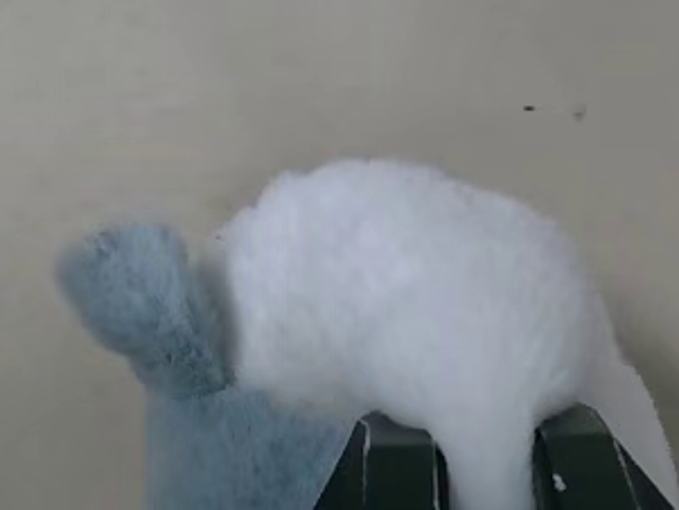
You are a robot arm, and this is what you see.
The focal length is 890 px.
Query: Estimate how far from the lens the white-and-grey-blue fluffy charm at (373, 317) is. Answer in millimetres.
Result: 89 mm
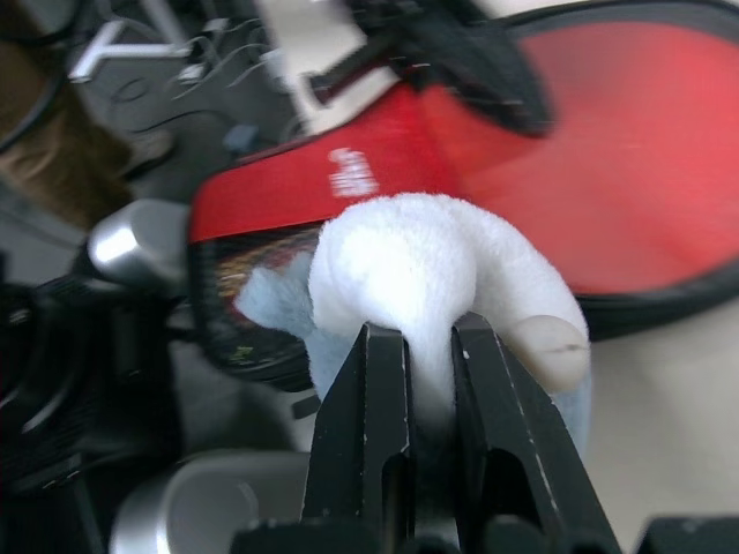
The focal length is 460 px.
Query: Estimate how far from the lens the spot at pixel (415, 135) is. Answer in millimetres.
Result: 209 mm
